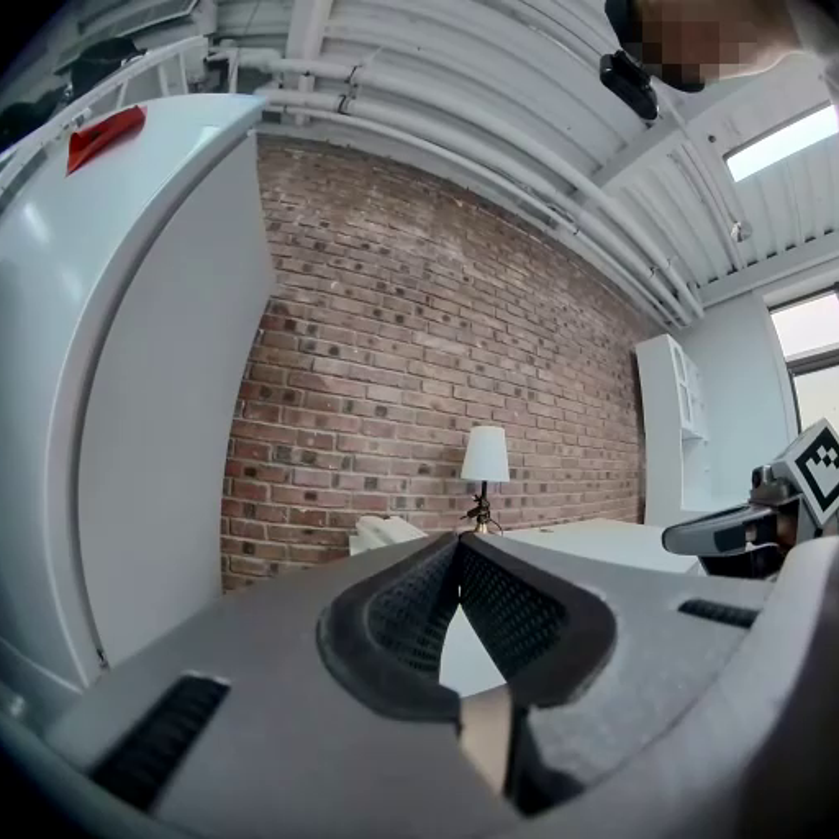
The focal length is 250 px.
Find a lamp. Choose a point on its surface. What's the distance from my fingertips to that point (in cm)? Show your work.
Where the fingertips would meet: pixel (468, 530), depth ≈ 11.0 cm
Lamp: pixel (487, 441), depth ≈ 75.8 cm
Ahead = object depth - fingertip depth = 75.8 - 11.0 = 64.8 cm
Right of the fingertips ≈ 10.4 cm
Down from the fingertips ≈ 2.3 cm
Total distance = sqrt(ahead^2 + right^2 + down^2) = sqrt(64.8^2 + 10.4^2 + 2.3^2) = 65.7 cm
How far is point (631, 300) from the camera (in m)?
1.796
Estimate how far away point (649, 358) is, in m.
1.415
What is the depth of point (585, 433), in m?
1.207
